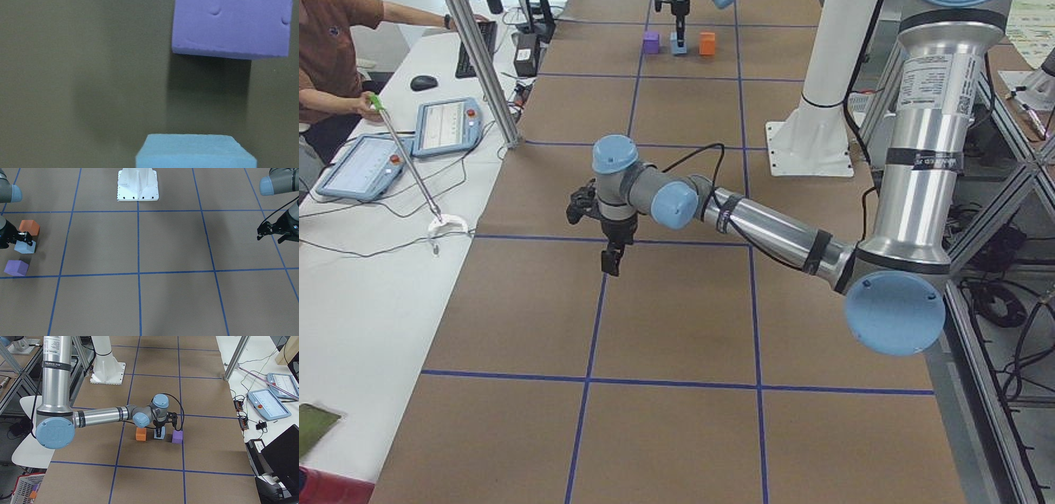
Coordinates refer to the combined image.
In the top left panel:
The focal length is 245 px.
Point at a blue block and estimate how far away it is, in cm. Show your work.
Location: (195, 164)
Opposite edges: (136, 165), (256, 165)
Apparent span = 256 - 136 = 120 px
True span ≈ 5.8 cm
Distance from the camera = focal length × true span / apparent span = 245 × 5.8 / 120 = 11.8 cm
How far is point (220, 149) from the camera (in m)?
0.129
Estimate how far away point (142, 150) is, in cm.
12.6
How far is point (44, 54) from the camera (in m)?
0.190
